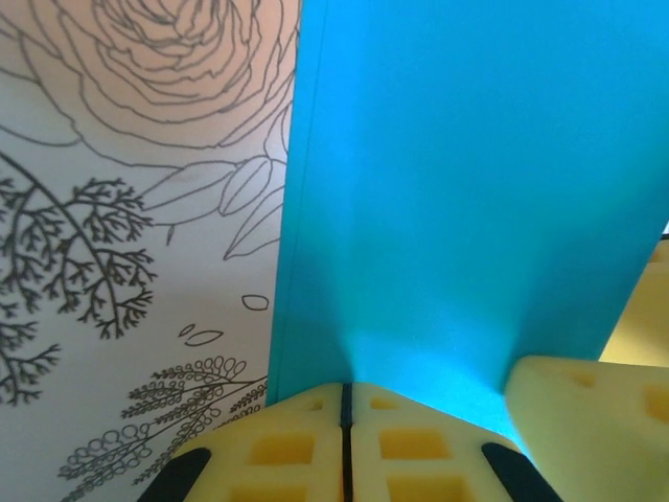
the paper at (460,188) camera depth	8.1 cm.
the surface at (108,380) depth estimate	6.1 cm.
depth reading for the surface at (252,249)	6.7 cm.
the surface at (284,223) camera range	6.9 cm.
